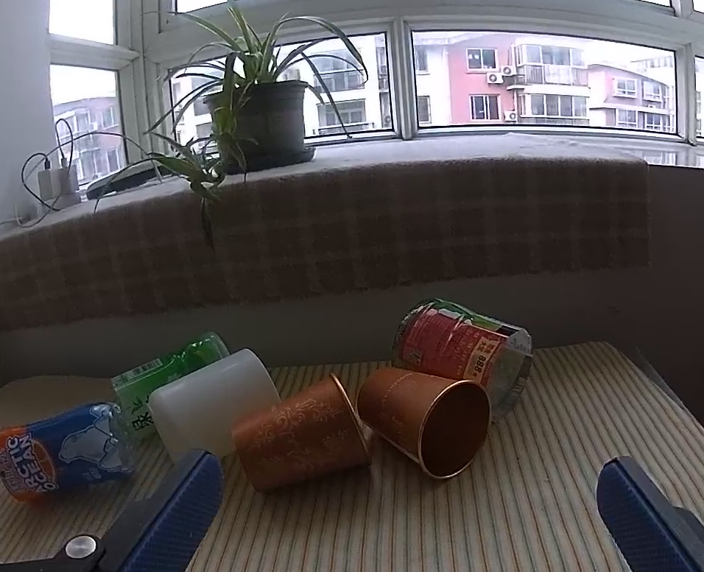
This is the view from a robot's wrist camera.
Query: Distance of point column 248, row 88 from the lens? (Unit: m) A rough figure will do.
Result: Looks like 0.54 m.
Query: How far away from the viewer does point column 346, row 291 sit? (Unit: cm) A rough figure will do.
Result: 49 cm, roughly.
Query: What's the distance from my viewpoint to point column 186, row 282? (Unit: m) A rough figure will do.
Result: The depth is 0.50 m.
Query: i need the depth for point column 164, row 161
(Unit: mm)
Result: 426 mm or so.
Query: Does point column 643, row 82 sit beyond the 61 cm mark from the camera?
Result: yes
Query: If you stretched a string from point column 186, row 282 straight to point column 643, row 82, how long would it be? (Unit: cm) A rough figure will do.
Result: ~136 cm
